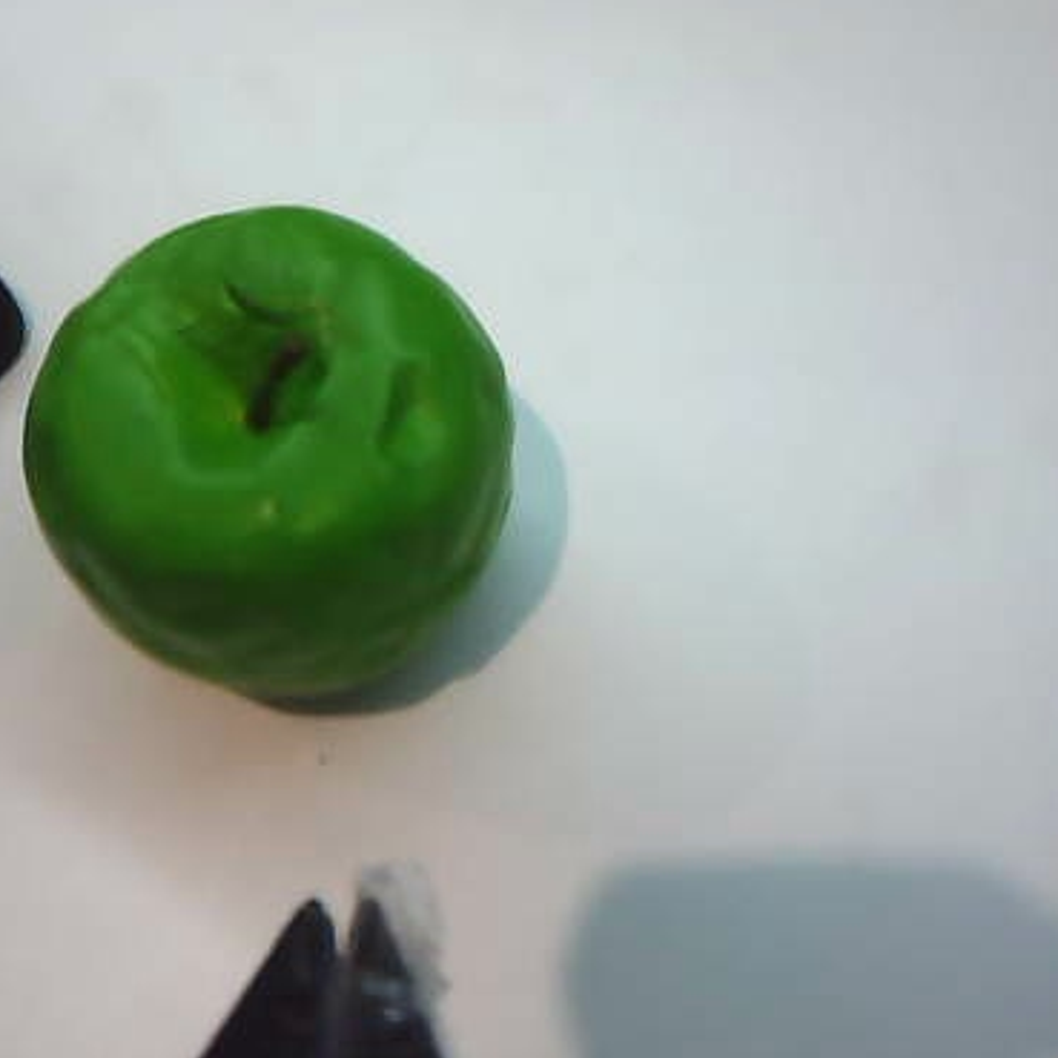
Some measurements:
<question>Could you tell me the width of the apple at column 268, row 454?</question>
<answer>7.9 cm</answer>
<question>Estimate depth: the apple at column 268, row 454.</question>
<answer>19.6 cm</answer>
